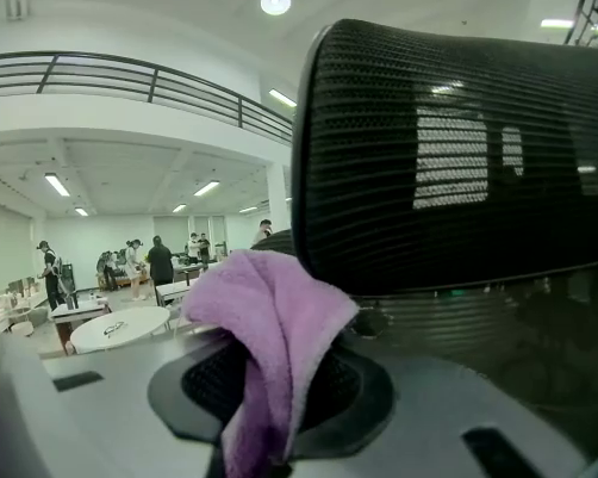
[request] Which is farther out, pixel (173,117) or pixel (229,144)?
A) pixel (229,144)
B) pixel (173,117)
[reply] A) pixel (229,144)
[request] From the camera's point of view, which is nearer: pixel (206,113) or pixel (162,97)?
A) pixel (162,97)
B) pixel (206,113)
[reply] A) pixel (162,97)
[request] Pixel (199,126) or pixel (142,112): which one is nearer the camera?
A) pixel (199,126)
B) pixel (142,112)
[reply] B) pixel (142,112)
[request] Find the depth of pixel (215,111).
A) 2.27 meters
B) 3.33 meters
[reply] A) 2.27 meters
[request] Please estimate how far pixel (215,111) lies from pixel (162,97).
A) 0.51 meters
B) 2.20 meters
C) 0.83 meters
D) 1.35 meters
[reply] C) 0.83 meters
